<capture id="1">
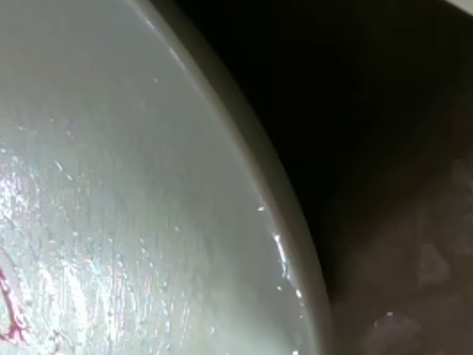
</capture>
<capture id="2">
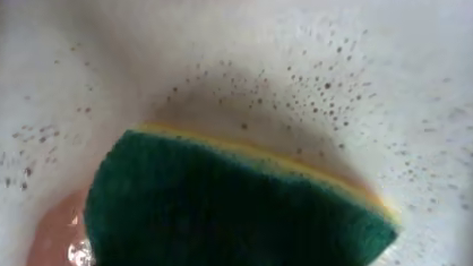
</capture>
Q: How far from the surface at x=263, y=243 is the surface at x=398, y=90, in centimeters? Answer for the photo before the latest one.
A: About 3.7 cm apart.
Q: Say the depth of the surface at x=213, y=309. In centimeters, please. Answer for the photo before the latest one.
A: Roughly 11.6 cm from the viewpoint.
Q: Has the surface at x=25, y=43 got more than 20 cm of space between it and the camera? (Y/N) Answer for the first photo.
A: N
